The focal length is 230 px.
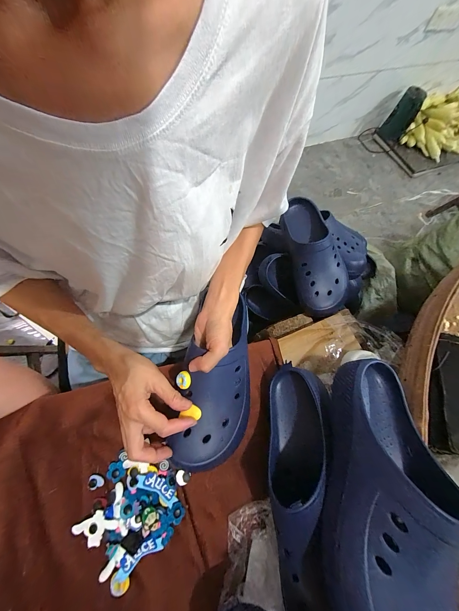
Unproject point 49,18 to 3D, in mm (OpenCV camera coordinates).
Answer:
(-89, -142, 115)

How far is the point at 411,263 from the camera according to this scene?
3.520ft

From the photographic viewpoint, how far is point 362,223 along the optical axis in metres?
1.560

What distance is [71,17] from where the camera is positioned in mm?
117

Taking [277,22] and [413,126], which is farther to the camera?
[413,126]

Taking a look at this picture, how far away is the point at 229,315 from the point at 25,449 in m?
0.357

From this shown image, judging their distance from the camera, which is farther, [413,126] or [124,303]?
[413,126]

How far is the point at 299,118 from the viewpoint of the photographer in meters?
0.234

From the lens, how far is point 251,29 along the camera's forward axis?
0.153 metres

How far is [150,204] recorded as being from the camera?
20.0 cm

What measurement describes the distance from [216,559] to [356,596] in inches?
7.72

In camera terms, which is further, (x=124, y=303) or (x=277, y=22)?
(x=124, y=303)

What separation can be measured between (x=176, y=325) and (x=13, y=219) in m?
0.280

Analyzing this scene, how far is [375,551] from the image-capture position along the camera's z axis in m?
0.212

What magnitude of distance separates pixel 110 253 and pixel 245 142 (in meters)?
0.168

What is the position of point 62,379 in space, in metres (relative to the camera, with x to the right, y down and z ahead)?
(-0.415, 0.185, 0.580)

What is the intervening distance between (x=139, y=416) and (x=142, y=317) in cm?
18.5

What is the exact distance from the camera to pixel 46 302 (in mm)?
328

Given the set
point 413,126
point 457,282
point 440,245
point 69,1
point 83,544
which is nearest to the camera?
point 69,1

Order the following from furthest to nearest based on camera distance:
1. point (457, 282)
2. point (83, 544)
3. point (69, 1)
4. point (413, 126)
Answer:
1. point (413, 126)
2. point (457, 282)
3. point (83, 544)
4. point (69, 1)

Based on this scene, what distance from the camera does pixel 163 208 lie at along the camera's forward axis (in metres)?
0.205

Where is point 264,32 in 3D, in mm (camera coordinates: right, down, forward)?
(24, -185, 158)

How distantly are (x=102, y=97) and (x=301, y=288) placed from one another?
41.8cm
